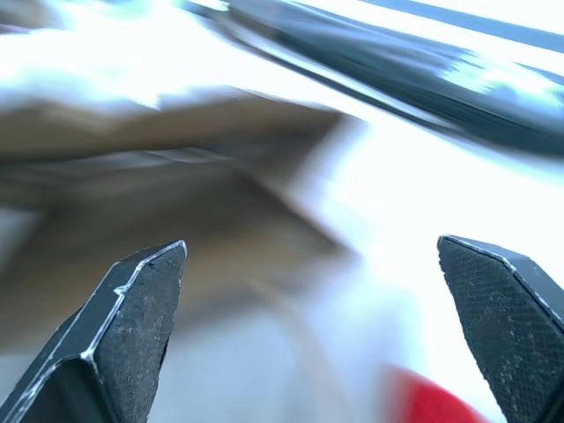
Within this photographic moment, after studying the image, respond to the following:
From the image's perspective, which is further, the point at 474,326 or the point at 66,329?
the point at 474,326

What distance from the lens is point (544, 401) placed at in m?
0.06

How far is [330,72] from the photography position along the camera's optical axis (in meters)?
0.52

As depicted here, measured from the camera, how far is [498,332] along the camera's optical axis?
0.07m

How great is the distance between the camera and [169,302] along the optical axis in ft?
0.29

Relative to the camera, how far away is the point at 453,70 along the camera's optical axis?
17.82 inches

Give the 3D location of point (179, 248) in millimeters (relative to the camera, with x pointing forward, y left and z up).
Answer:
(97, 28, -10)

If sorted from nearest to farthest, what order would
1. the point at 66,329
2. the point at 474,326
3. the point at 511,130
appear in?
the point at 66,329, the point at 474,326, the point at 511,130

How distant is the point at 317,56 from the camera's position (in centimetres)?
54.7

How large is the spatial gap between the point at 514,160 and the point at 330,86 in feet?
0.80

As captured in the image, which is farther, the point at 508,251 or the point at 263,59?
the point at 263,59

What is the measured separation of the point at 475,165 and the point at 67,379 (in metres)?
0.40

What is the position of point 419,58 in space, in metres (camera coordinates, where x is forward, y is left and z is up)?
(0.476, -0.196, 0.211)

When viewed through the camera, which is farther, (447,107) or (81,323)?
(447,107)

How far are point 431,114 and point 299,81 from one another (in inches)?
7.19

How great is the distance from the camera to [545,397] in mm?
61

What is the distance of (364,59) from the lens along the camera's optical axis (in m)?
0.51

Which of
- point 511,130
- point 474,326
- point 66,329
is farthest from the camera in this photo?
point 511,130

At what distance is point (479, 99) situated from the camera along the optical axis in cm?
42.3

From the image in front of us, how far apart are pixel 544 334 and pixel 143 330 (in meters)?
0.08

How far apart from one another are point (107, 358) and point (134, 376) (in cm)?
1.1

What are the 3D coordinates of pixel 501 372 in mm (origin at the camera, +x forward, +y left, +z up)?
(72, -47, -34)
